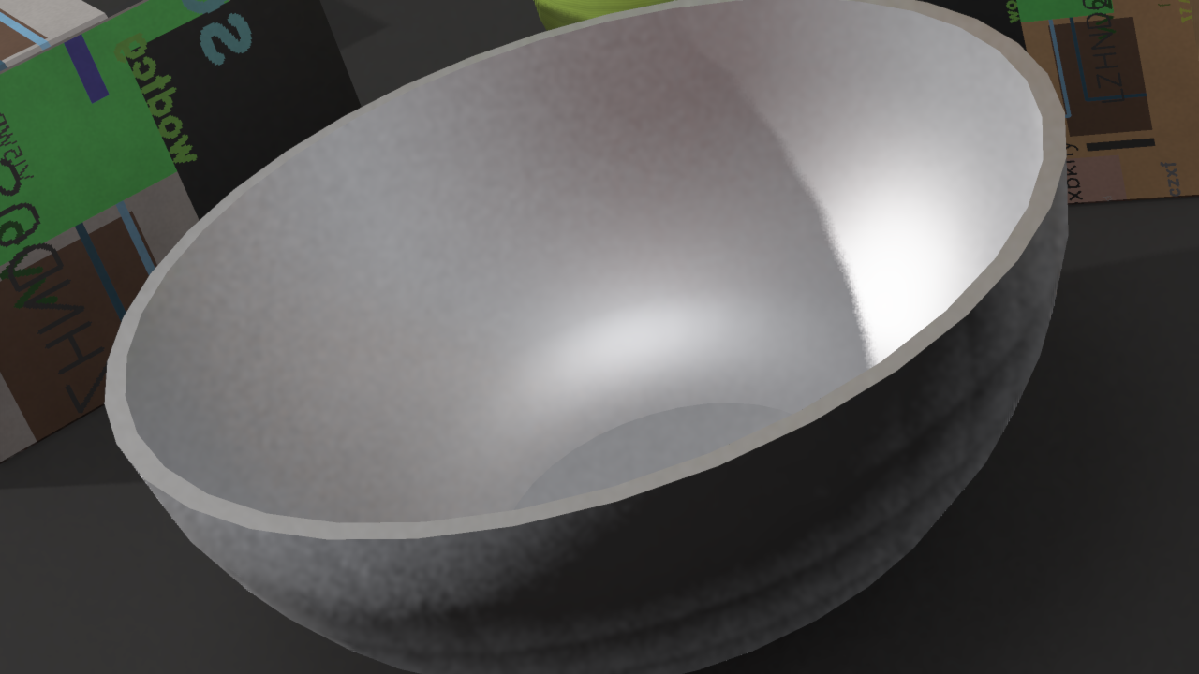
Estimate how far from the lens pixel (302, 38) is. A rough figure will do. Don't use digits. Forty-one centimetres.
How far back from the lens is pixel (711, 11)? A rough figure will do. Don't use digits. Thirty-four centimetres.
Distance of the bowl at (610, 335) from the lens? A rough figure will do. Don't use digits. Thirty-five centimetres.
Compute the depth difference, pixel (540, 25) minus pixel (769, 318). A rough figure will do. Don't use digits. Sixteen centimetres.
